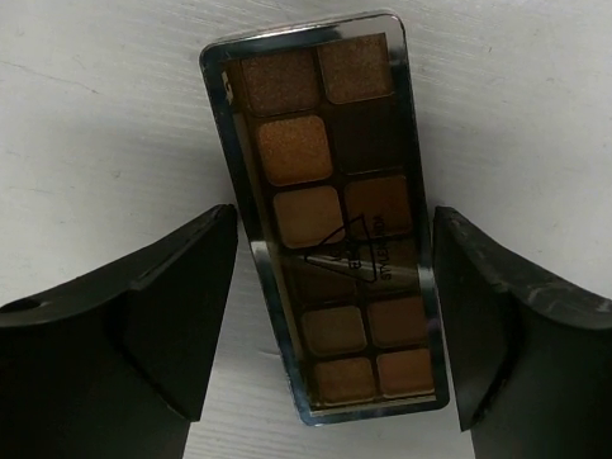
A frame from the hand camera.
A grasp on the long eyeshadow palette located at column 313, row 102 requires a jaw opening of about 53 mm.
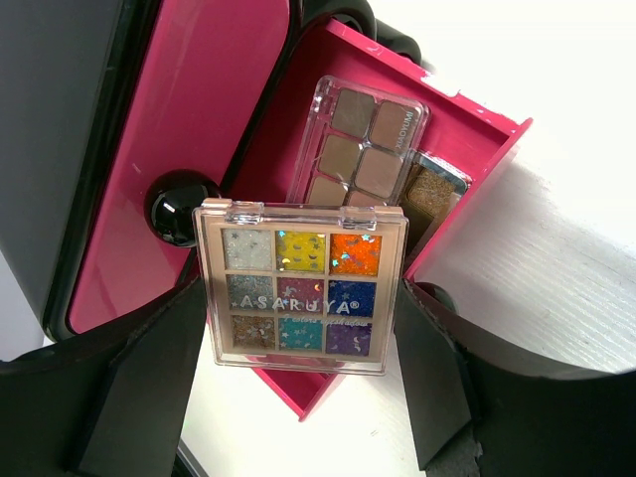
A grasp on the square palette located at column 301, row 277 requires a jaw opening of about 70 mm.
